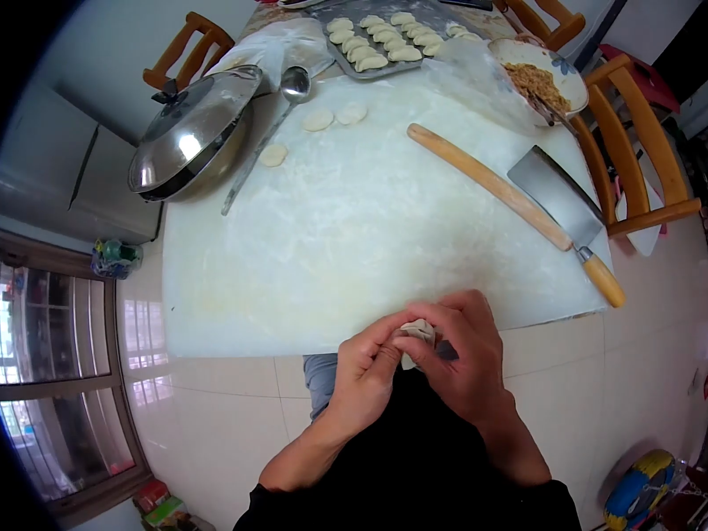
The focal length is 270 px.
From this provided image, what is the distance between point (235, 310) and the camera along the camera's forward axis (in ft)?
1.24

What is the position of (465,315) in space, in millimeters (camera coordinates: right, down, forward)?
(101, 45, 231)

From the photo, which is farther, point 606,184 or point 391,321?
point 606,184

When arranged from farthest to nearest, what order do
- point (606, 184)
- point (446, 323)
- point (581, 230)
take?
point (606, 184) → point (581, 230) → point (446, 323)

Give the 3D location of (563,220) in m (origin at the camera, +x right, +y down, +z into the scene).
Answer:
(0.295, -0.070, 0.302)

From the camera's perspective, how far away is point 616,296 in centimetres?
24.7

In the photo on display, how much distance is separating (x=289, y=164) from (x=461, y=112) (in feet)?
0.94

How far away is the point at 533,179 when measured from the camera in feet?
1.06

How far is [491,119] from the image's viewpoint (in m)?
0.35

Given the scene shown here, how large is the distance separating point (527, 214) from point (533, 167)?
92 millimetres

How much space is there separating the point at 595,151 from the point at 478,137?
416mm

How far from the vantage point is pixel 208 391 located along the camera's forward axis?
124.8 cm

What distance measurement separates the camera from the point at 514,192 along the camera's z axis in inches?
12.16

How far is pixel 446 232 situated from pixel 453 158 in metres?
0.11

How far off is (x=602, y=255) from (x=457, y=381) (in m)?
0.31

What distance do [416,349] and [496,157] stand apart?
0.30 meters

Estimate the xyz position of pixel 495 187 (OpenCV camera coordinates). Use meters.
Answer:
(0.185, -0.108, 0.319)

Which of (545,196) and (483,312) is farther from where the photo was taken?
(545,196)

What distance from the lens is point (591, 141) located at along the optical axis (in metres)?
0.44

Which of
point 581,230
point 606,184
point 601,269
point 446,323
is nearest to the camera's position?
point 446,323

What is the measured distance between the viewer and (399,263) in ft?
1.13

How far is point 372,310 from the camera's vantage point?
34.4 centimetres

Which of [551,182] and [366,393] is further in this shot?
[551,182]
